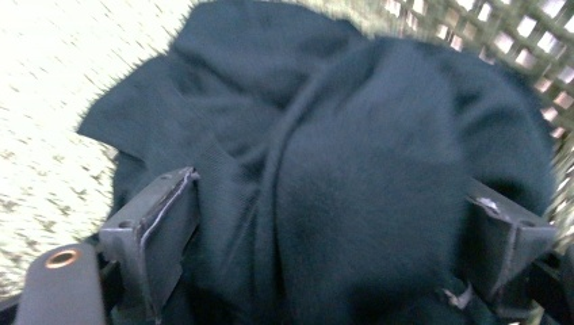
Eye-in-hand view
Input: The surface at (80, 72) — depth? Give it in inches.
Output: About 6.7 inches from the camera.
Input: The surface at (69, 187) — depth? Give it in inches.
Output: About 6.2 inches from the camera.
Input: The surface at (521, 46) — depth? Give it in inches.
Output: About 6.0 inches from the camera.
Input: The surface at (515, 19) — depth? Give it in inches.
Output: About 5.8 inches from the camera.
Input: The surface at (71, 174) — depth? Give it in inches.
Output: About 6.3 inches from the camera.
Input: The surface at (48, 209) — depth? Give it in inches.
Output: About 6.1 inches from the camera.
